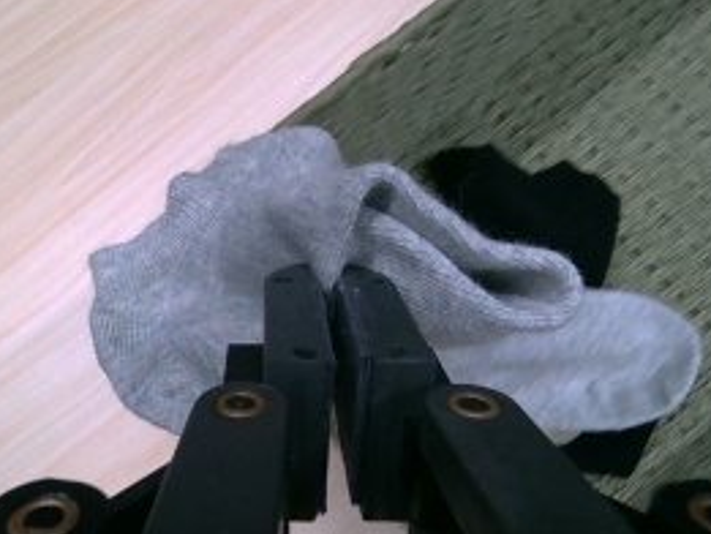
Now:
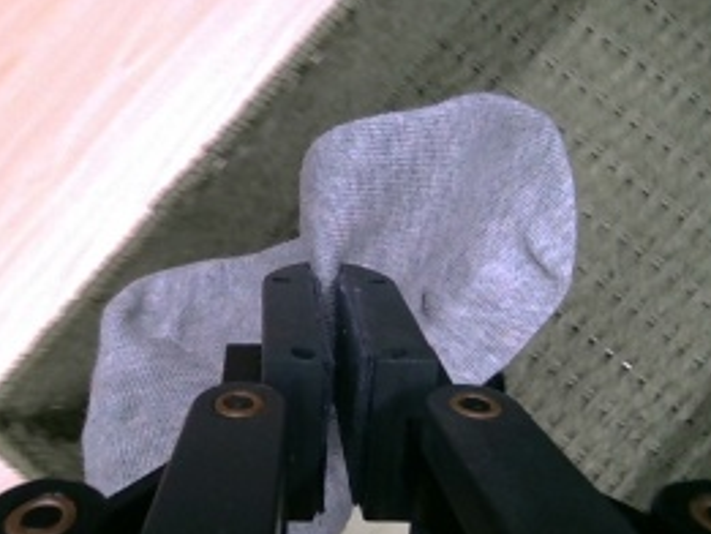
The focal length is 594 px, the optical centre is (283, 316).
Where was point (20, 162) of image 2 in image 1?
[175, 64]
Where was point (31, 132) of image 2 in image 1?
[189, 40]
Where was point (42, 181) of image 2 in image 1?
[192, 83]
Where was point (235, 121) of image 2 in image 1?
[431, 8]
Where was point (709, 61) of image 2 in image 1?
out of view
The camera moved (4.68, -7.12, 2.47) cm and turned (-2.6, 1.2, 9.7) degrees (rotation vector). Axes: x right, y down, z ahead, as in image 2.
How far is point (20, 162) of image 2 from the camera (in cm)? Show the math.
Same point in image 1: (175, 64)
Lens distortion: small
Without the rotation = (175, 64) rotated by (2.6, -1.2, -9.7) degrees = (116, 54)
Shift in y = 54 - 162 = -108 px
Pixels from centre = 54 - 316 = -262 px
Depth = (focal length * move down - pixels from centre * move ahead) / shift = (594 * (-7.12) - (-262) * 2.47) / (-108) = (-4229.28 - (-647.14)) / (-108) = -3582.14 / (-108) = 33.2 cm
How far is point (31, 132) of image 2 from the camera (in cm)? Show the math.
Same point in image 1: (189, 40)
Lens distortion: small
Without the rotation = (189, 40) rotated by (2.6, -1.2, -9.7) degrees = (125, 27)
Shift in y = 27 - 132 = -105 px
Pixels from centre = 27 - 316 = -289 px
Depth = (focal length * move down - pixels from centre * move ahead) / shift = (594 * (-7.12) - (-289) * 2.47) / (-105) = (-4229.28 - (-713.83)) / (-105) = -3515.45 / (-105) = 33.5 cm
